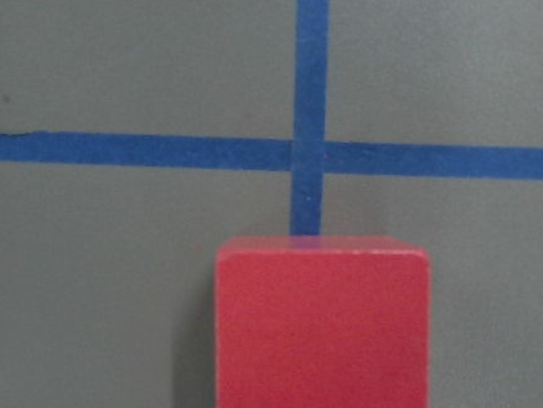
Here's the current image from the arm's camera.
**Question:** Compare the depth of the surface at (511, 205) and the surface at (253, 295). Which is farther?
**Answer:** the surface at (511, 205)

